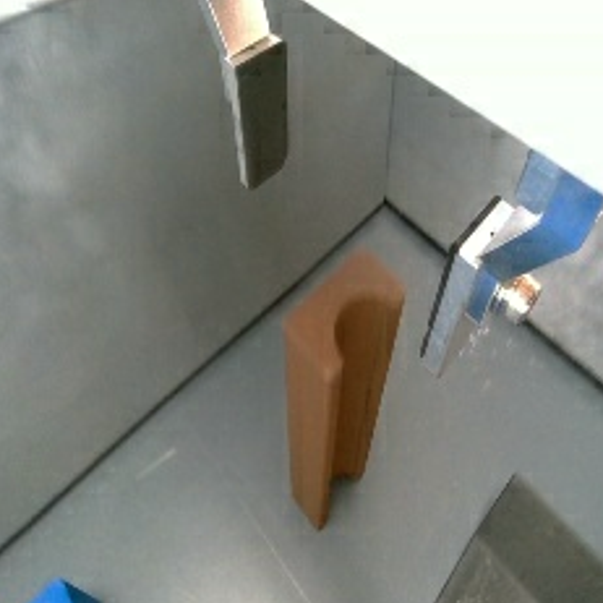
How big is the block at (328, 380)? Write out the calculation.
Actual span ≈ 14.9 cm
Endpoints: (300, 508), (357, 250)
Apparent span = sqrt((357 - 300)^2 + (508 - 250)^2) = 264 px
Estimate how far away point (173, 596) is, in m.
0.256
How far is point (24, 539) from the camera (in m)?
0.268
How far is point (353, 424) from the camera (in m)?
0.244
